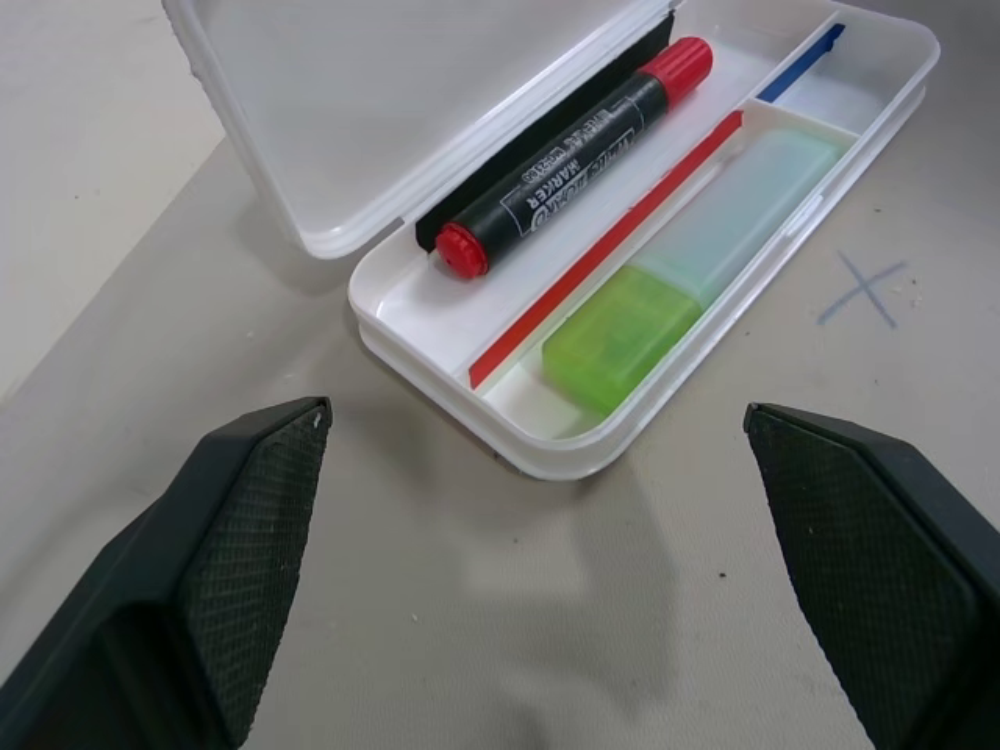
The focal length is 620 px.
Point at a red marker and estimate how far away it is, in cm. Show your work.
Position in the image: (569, 158)
Opposite edges: (561, 134), (596, 177)
Apparent size = sqrt((596 - 561)^2 + (177 - 134)^2) = 55 px
Physical size ≈ 1.7 cm
Distance from the camera = focal length * physical size / apparent size = 620 * 1.7 / 55 = 19.2 cm
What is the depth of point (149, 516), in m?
0.064
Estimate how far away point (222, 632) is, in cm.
6.4
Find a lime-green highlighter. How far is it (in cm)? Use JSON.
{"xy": [622, 336], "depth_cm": 15.8}
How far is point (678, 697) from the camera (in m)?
0.128
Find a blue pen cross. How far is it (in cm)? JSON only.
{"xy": [863, 289], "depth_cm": 16.8}
